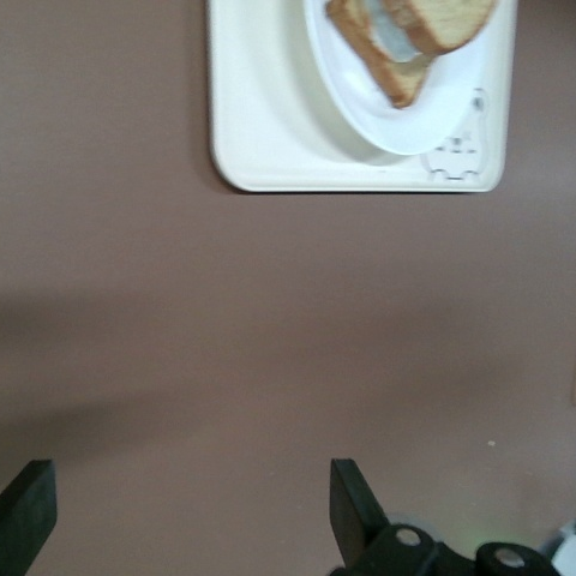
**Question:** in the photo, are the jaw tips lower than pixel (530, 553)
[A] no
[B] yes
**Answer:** A

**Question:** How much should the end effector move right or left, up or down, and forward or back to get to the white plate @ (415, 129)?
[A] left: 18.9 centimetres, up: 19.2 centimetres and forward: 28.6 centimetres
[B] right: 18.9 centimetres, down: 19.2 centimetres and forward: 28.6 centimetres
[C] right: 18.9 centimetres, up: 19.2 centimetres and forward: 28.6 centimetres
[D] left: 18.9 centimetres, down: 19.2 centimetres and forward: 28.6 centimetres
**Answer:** C

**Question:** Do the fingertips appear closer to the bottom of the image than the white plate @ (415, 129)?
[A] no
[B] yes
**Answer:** B

